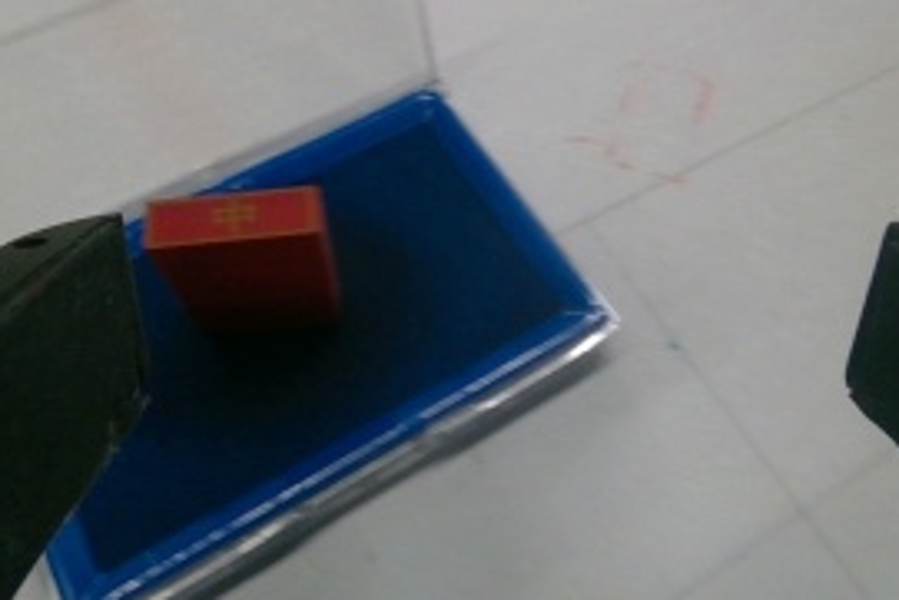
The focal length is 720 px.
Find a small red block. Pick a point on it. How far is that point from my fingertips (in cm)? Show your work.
Where the fingertips would meet: at (479, 277), depth ≈ 10.8 cm
Small red block: at (247, 256), depth ≈ 13.9 cm
Ahead = object depth - fingertip depth = 13.9 - 10.8 = 3.1 cm
Right of the fingertips ≈ -4.3 cm
Down from the fingertips ≈ -0.5 cm
Straight-line distance = √(ahead² + right² + down²) = √(3.1² + (-4.3)² + (-0.5)²) = 5.3 cm
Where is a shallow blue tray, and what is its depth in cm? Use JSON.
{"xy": [492, 286], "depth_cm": 17.7}
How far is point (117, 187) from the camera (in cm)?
20.3
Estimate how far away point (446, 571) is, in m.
0.162
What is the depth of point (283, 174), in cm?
18.7
